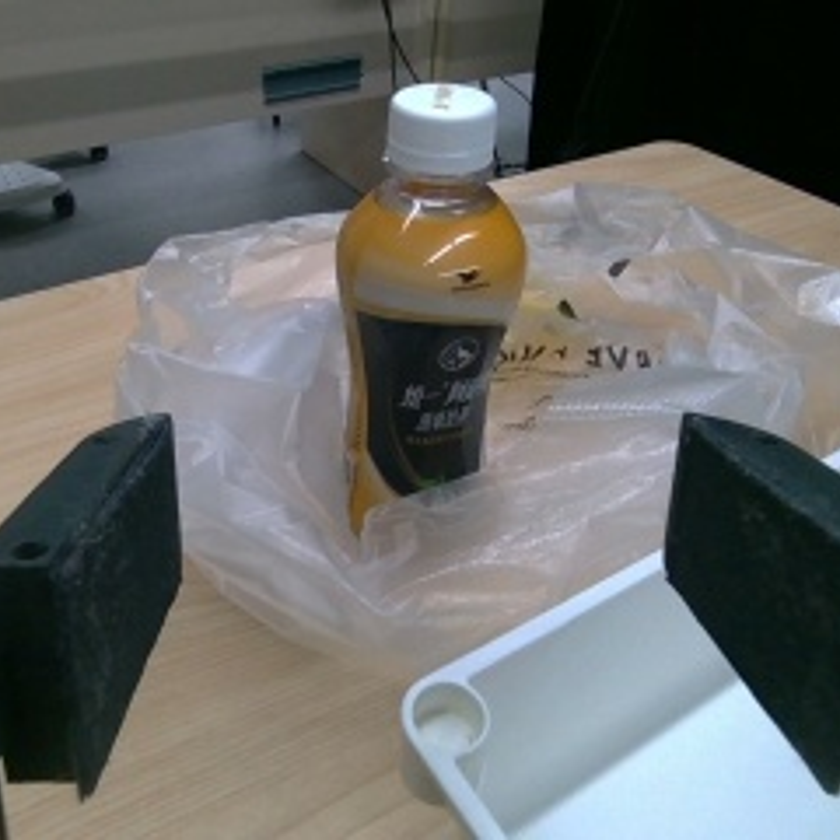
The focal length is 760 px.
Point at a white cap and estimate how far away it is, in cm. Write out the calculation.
Position in the image: (442, 113)
Endpoints: (390, 129), (495, 129)
Span in pixels = 495 - 390 = 105 px
Actual span: about 2.8 cm
Depth = focal length * actual span / span in pixels = 760 * 2.8 / 105 = 20.3 cm
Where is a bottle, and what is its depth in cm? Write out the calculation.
Position in the image: (432, 253)
Endpoints: (344, 308), (512, 308)
Span in pixels = 512 - 344 = 168 px
Actual span: about 5.0 cm
Depth = focal length * actual span / span in pixels = 760 * 5.0 / 168 = 22.6 cm
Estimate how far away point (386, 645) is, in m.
0.177
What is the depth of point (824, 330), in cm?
31.0
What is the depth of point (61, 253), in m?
1.669
